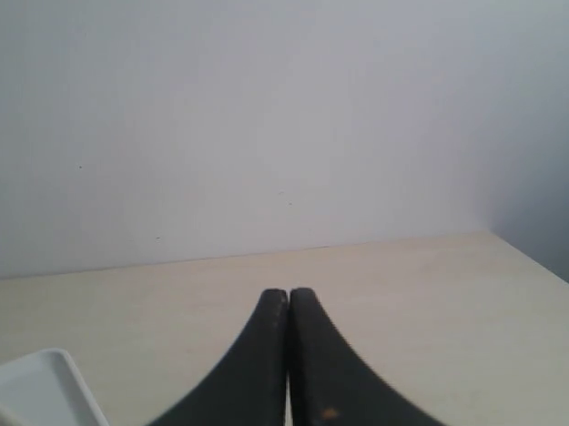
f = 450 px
Between pixel [192, 144] and pixel [35, 345], the nearer to the camera turns out to be pixel [35, 345].
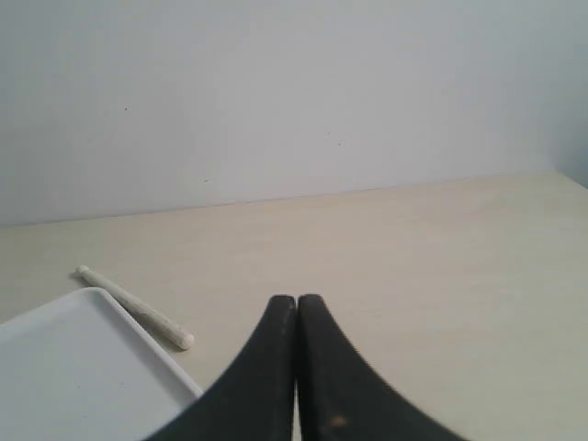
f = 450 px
Between pixel [119, 354] and pixel [253, 257], the nearer to the camera turns out to be pixel [119, 354].
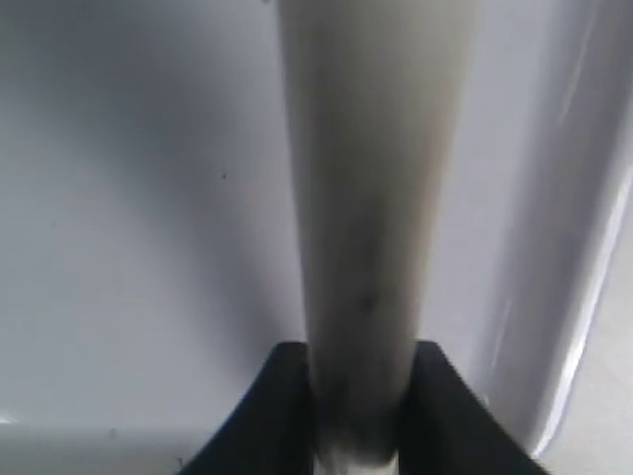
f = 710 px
Between pixel [432, 374] and pixel [625, 212], the nearer to the camera turns out to be pixel [432, 374].
